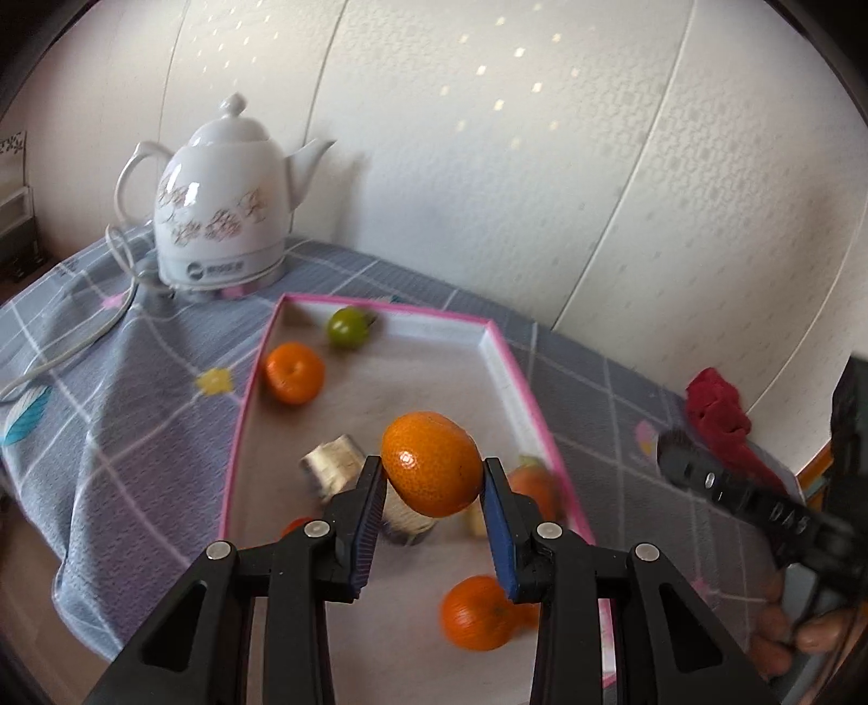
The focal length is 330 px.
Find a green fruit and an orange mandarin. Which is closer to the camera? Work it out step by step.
Green fruit: at (350, 326), depth ~ 24.5 cm
Orange mandarin: at (432, 464), depth ~ 10.5 cm
Compare the depths: 10.5 < 24.5
Closer to the camera: orange mandarin
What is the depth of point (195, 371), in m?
0.197
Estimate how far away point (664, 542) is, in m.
0.202
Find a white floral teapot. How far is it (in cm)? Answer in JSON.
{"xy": [223, 201], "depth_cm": 20.9}
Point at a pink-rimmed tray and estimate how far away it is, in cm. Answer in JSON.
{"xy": [521, 380], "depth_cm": 25.1}
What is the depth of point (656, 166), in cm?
24.7
